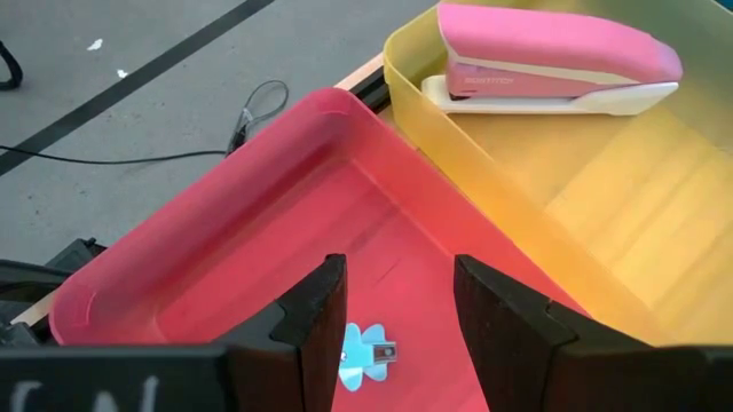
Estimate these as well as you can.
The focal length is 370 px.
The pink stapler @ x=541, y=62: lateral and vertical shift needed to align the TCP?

Right 93 millimetres, then up 63 millimetres

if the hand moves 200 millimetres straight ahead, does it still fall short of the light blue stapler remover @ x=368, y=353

No

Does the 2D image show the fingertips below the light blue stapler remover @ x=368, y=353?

No

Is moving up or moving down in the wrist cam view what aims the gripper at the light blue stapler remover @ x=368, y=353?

Down

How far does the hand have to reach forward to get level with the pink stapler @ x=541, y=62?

Around 142 millimetres

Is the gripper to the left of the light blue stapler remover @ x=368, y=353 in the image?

No

